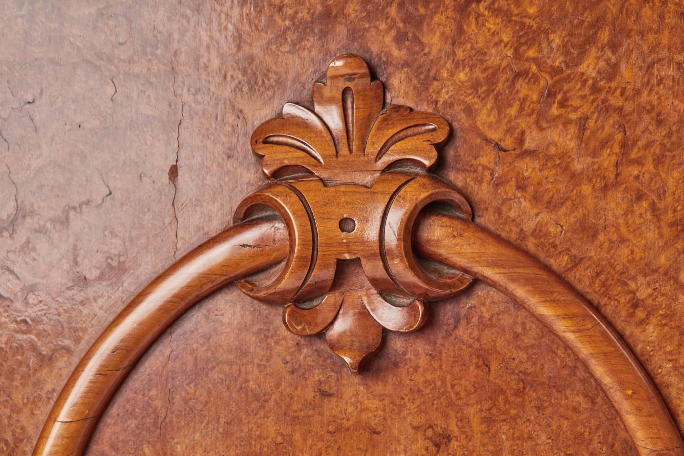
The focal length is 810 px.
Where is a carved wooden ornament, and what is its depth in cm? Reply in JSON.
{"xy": [351, 213], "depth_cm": 35.5}
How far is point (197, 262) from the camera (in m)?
0.374
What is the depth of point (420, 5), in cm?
36.7
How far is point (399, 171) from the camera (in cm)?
36.0
